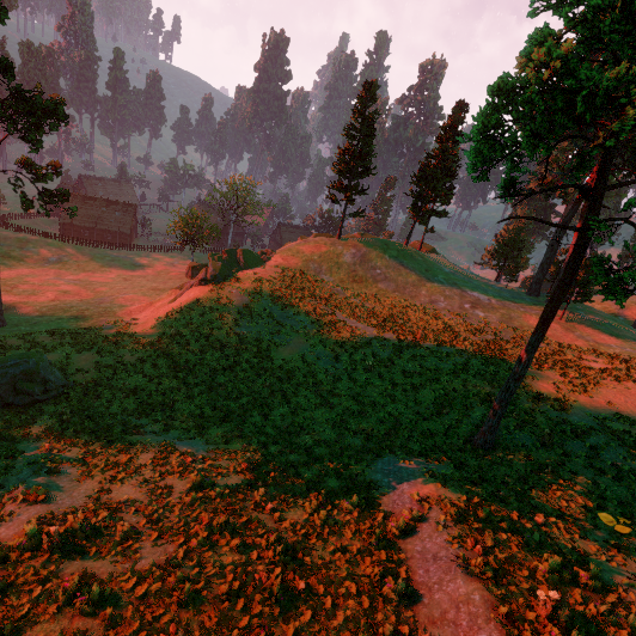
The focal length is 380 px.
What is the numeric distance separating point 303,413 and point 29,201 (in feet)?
89.8

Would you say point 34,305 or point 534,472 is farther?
point 34,305

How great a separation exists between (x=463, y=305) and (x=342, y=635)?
3480 cm

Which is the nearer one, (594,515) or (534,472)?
(594,515)

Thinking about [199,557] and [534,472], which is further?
[534,472]

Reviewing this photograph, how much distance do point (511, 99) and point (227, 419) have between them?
18178mm

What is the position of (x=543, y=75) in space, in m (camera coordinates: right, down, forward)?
(5.75, -6.19, 10.23)

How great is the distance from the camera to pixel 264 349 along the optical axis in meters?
27.5

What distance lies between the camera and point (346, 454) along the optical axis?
1718cm

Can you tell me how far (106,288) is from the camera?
155 feet

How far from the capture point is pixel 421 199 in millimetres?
45711

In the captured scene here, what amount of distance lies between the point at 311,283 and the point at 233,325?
36.6 feet

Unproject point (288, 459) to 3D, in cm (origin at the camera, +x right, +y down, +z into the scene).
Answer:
(-133, 627, 1672)

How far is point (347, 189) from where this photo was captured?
4294 cm

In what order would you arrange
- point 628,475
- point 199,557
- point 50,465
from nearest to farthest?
point 199,557 < point 50,465 < point 628,475

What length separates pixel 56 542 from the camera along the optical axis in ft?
30.2

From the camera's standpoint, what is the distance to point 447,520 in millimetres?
12034

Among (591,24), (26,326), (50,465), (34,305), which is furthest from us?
(34,305)

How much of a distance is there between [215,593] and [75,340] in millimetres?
28531

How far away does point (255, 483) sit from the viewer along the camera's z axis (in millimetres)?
14230

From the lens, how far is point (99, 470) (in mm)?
14449

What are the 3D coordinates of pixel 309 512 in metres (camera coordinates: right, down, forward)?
(-0.32, 6.39, 12.42)

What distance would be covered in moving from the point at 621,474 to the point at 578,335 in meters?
23.0
